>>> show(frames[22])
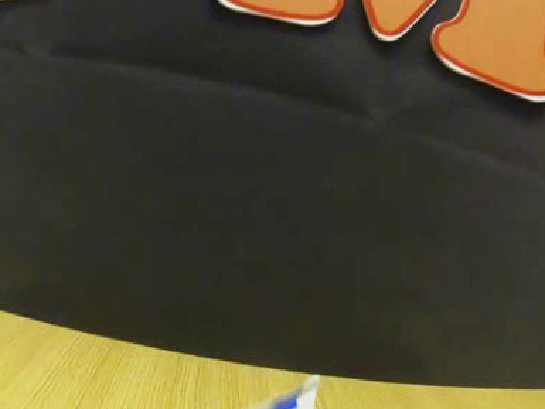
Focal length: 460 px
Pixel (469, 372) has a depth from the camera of 49 cm.
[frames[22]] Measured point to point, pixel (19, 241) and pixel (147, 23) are 30 cm apart.
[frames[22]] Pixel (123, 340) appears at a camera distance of 46 cm.
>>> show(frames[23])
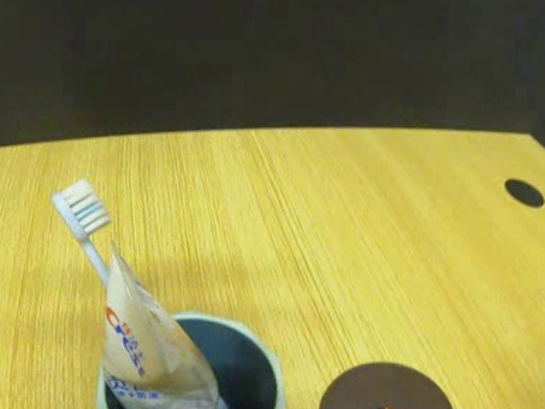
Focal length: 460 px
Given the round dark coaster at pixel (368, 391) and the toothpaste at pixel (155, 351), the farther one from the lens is the round dark coaster.
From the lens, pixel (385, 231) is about 39 cm away.
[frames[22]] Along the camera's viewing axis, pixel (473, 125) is 43 cm out.
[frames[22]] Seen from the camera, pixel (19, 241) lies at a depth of 44 cm.
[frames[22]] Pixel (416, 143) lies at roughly 44 cm from the camera.
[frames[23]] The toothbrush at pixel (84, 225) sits 16 cm from the camera.
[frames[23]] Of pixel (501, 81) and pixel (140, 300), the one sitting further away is pixel (501, 81).
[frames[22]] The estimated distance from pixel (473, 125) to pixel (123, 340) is 46 cm.
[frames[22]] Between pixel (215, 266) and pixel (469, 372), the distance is 34 cm.
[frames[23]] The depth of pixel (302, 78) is 46 cm.
